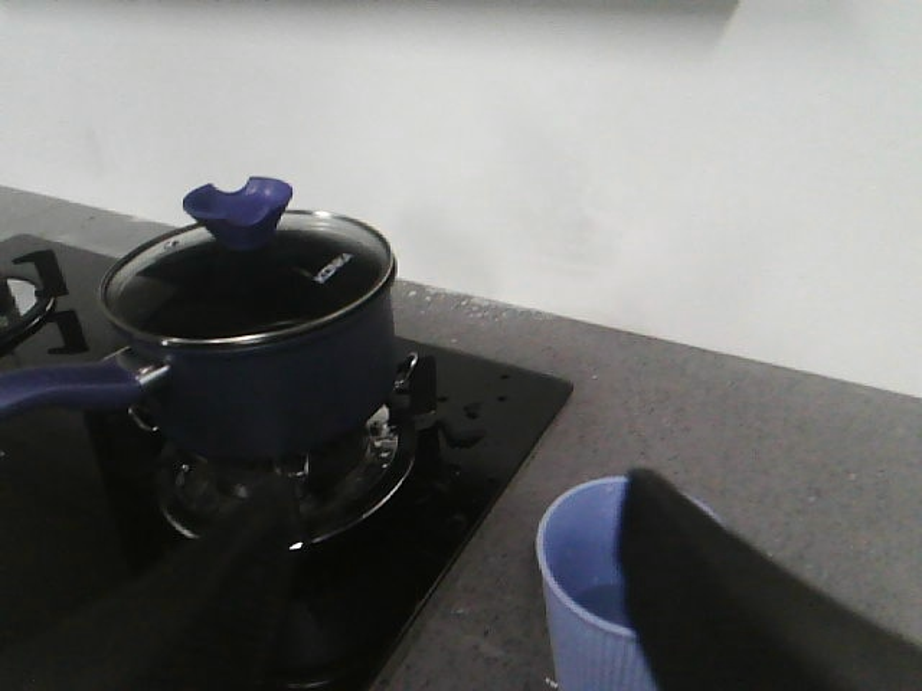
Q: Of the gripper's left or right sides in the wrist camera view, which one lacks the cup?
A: Left
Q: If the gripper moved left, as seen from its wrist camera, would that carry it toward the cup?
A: No
